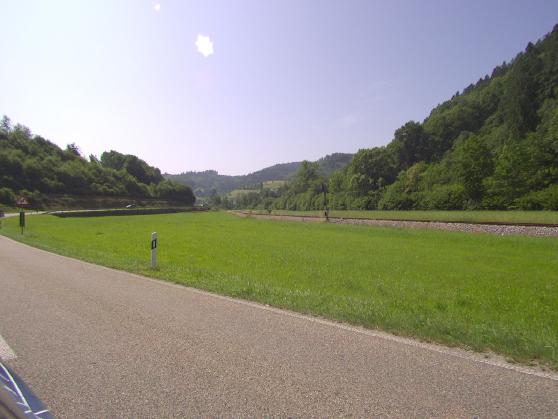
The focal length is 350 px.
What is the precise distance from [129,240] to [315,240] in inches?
553

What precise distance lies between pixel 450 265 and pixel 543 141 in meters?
67.5

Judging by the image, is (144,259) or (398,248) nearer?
(144,259)

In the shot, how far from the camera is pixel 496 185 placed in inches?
2288

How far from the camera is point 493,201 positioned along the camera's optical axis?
192 feet

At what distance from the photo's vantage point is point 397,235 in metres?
23.3

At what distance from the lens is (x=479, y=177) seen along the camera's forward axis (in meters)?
60.1

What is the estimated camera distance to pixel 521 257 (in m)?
12.1

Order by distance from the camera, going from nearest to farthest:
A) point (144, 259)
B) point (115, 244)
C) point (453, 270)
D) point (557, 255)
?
point (453, 270) < point (557, 255) < point (144, 259) < point (115, 244)

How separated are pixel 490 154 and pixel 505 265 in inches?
2455

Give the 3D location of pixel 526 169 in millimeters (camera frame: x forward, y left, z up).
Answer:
(57649, -41926, 6498)

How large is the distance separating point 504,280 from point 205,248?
46.6ft

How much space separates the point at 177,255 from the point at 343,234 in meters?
13.3

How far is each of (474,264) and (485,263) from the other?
655 mm

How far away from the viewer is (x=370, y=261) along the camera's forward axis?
12.2 metres

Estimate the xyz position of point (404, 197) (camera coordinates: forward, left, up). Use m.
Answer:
(75.57, -27.52, 2.60)

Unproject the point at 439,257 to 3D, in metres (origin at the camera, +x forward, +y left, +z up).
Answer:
(12.82, -6.00, -1.75)

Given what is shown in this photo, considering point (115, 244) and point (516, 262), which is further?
point (115, 244)

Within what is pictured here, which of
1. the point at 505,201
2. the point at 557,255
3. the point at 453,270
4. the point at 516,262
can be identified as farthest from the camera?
the point at 505,201

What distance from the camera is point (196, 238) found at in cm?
2611

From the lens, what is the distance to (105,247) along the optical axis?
20967 mm

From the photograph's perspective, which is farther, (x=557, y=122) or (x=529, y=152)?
(x=529, y=152)

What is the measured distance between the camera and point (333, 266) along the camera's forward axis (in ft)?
37.2
